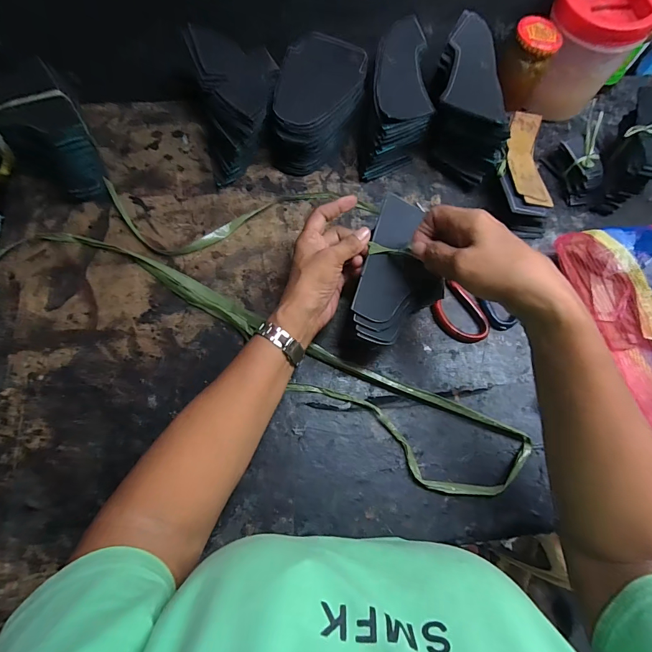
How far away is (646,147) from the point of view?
0.437 m

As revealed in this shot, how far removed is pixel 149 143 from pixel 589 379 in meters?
0.579

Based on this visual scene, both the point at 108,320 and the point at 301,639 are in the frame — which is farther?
the point at 108,320

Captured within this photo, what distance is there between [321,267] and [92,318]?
10.94 inches

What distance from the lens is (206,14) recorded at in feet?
1.594

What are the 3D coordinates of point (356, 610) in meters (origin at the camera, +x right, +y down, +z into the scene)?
(0.016, 0.155, 0.196)

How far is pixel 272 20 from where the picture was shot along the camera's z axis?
0.482 metres

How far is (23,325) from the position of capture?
40.5 cm

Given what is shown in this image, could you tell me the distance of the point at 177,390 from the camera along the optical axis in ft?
1.261

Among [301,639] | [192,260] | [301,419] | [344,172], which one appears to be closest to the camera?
[301,639]

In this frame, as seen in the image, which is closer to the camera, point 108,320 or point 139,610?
point 139,610

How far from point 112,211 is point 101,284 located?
100 mm

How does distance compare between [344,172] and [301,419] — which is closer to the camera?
[301,419]

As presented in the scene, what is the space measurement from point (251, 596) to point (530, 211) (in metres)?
0.484

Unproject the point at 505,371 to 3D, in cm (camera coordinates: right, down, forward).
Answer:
(20.6, 5.3, 41.3)

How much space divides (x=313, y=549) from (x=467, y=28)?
60.5 centimetres

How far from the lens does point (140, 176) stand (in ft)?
1.586

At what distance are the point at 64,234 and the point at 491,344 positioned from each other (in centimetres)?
53.8

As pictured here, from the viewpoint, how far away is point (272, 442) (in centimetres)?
37.5

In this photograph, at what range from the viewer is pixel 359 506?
1.173 feet

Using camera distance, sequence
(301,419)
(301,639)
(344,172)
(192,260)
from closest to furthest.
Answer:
1. (301,639)
2. (301,419)
3. (192,260)
4. (344,172)

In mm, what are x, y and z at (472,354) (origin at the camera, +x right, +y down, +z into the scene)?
(172, 33, 421)

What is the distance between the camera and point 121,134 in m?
0.502
